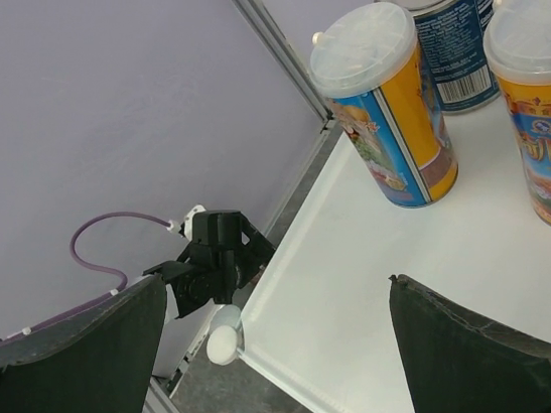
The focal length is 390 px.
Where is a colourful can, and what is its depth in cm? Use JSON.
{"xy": [367, 65], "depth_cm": 21.7}
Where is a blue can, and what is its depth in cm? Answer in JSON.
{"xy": [452, 25], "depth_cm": 26.5}
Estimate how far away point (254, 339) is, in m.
0.35
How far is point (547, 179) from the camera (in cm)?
21.5
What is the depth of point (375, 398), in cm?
26.9
